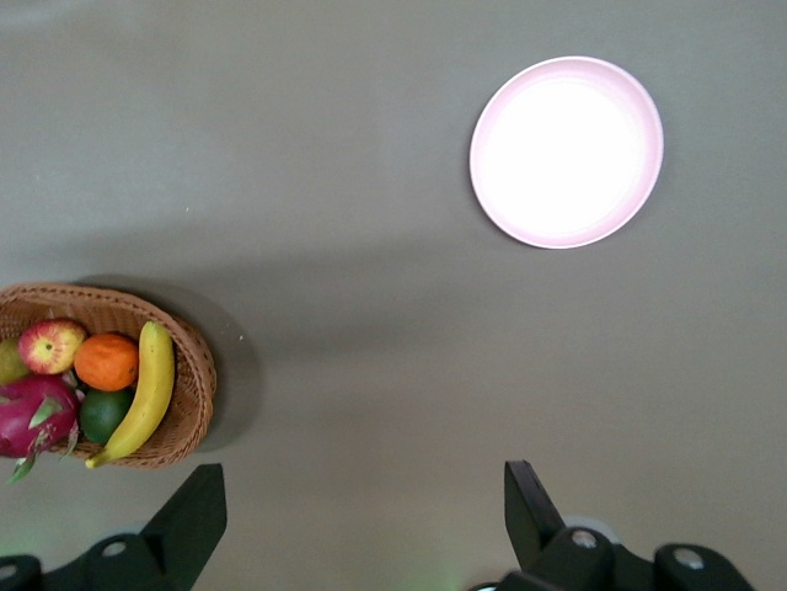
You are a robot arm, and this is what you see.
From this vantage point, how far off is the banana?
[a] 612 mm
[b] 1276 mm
[a]
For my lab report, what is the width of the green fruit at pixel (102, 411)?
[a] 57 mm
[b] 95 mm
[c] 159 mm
[a]
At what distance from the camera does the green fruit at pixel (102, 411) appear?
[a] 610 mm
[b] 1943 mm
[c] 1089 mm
[a]
